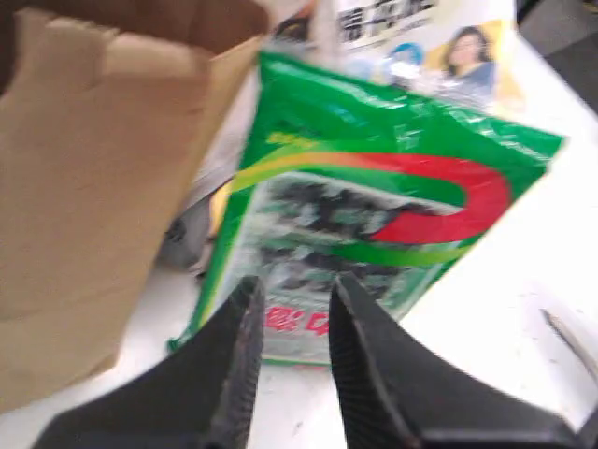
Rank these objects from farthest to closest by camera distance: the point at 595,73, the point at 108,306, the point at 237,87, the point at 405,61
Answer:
the point at 595,73
the point at 405,61
the point at 108,306
the point at 237,87

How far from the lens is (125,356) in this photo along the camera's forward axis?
13.61 inches

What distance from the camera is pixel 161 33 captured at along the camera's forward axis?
0.771 feet

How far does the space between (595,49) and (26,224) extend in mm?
2917

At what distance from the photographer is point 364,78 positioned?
19.7cm

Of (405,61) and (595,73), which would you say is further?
(595,73)

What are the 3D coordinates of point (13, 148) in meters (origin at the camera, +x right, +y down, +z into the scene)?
(-0.094, -0.018, 0.155)

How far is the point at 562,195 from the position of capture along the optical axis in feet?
1.852

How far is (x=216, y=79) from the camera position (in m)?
0.169

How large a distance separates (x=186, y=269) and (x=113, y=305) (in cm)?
12.7

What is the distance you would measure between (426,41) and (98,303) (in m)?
0.272

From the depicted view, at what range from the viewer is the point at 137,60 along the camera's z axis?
0.152 meters

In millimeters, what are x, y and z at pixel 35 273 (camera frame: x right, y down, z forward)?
(-116, 31, 206)

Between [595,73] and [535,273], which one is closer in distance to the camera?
[535,273]

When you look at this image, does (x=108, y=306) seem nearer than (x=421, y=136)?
No

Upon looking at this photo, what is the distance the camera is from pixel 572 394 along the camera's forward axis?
0.432 metres

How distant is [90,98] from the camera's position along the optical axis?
0.508ft

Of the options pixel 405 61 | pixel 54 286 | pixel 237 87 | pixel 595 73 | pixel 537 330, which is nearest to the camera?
pixel 237 87

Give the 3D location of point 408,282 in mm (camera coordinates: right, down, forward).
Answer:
(69, 49, 287)

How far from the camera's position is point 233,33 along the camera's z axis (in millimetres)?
207

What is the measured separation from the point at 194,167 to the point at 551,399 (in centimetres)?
40.1

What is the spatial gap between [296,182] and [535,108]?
0.536 meters

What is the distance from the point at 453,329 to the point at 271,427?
19.2 cm
